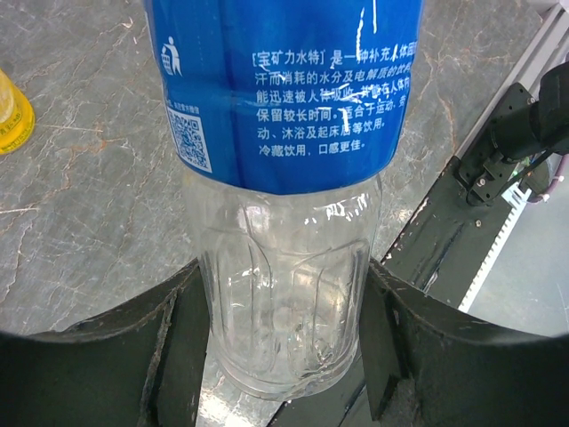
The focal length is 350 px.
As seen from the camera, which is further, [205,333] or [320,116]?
[205,333]

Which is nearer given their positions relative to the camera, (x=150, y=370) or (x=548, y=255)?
(x=150, y=370)

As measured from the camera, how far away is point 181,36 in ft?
0.201

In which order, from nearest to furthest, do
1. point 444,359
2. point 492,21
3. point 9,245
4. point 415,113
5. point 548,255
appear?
point 444,359
point 9,245
point 415,113
point 548,255
point 492,21

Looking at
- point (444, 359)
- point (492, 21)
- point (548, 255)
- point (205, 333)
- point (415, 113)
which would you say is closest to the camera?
point (444, 359)

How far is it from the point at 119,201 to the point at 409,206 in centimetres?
32.2

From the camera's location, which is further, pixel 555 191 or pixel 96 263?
pixel 555 191

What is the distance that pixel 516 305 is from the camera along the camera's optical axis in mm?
450

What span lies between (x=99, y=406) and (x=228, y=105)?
5.9 centimetres

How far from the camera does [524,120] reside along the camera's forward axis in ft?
1.374

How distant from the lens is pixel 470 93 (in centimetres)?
48.8

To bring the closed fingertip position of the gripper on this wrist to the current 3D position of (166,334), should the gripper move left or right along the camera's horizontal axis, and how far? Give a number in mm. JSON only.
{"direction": "left", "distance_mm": 29}

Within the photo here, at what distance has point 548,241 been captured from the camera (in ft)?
1.596

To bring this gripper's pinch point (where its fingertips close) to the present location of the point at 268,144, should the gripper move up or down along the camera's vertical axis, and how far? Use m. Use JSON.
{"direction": "up", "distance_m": 0.033}

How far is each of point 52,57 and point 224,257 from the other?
34.5 centimetres

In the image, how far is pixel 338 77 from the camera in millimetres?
62

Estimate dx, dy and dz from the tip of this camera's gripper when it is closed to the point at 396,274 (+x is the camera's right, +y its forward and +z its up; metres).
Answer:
(0.126, 0.255, -0.050)

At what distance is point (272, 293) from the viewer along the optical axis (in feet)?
0.340

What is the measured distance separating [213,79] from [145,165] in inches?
11.87

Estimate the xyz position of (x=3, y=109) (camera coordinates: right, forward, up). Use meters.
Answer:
(-0.214, 0.257, 0.078)

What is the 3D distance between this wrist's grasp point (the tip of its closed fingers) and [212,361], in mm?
228

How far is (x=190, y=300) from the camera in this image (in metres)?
0.109

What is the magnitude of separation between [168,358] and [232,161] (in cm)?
5.5

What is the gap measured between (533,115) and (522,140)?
0.034 meters

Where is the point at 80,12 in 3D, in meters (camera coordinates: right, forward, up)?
(-0.206, 0.339, 0.198)

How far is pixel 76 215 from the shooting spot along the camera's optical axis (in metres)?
0.311

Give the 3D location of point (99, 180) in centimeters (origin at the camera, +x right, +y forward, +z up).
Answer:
(-17.7, 32.2, 3.2)
